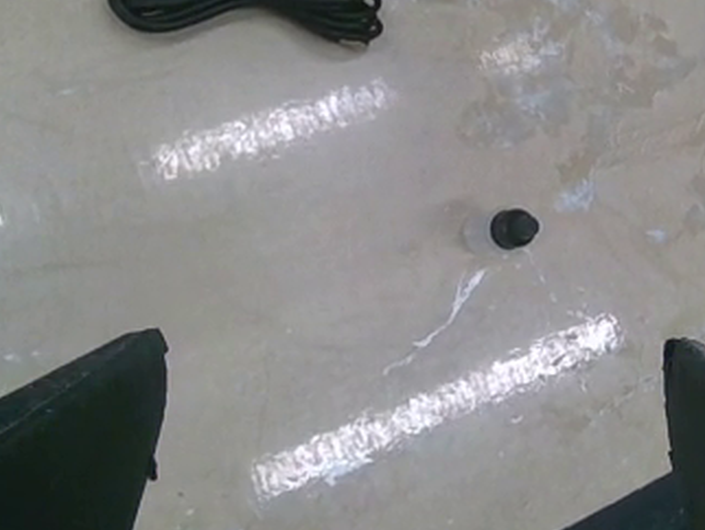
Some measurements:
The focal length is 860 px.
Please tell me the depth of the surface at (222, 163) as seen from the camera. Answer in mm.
361 millimeters.
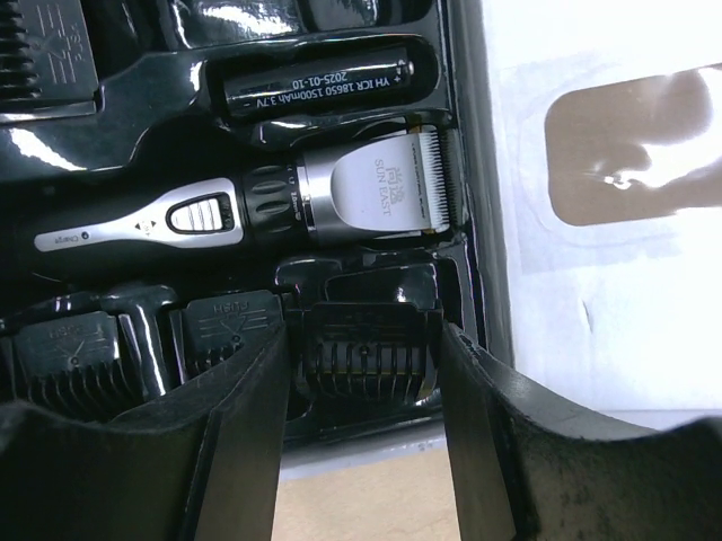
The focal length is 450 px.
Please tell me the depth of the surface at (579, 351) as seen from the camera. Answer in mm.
163 millimeters.
